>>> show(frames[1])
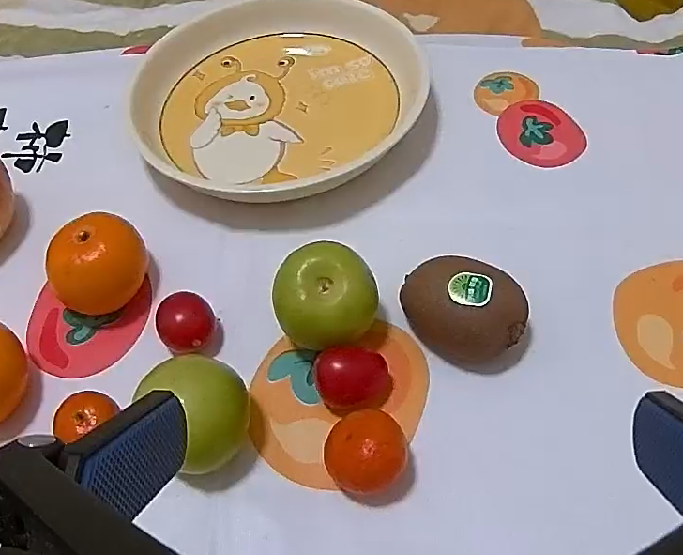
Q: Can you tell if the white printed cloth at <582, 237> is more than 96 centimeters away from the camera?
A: Nope
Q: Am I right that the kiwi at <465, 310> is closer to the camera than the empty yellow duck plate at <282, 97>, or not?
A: Yep
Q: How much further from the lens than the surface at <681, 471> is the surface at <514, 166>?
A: Approximately 31.7 centimeters
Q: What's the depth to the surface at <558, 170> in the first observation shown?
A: Approximately 42.2 centimeters
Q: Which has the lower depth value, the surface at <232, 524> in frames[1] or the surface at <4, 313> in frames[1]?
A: The surface at <232, 524> in frames[1]
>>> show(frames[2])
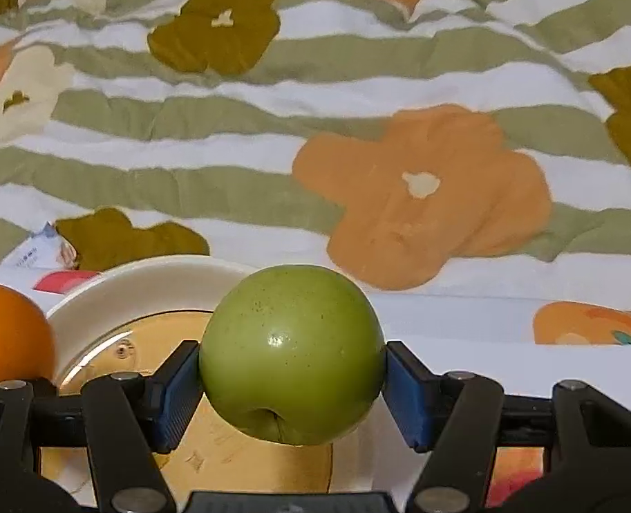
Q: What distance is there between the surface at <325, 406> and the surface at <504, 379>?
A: Approximately 15.6 centimeters
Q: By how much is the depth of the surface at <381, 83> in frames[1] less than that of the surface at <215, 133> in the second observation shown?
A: 18.4 centimeters
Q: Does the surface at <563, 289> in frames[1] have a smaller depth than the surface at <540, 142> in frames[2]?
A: Yep
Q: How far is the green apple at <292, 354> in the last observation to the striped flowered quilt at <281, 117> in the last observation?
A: Approximately 56.9 centimeters
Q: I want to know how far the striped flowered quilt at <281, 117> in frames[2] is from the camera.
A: Approximately 64.8 centimeters
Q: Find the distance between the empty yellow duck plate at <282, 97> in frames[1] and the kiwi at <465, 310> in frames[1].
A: Approximately 21.9 centimeters
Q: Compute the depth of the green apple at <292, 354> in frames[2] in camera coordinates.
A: Approximately 11.8 centimeters
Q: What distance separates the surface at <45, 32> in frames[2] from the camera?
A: Approximately 87.3 centimeters
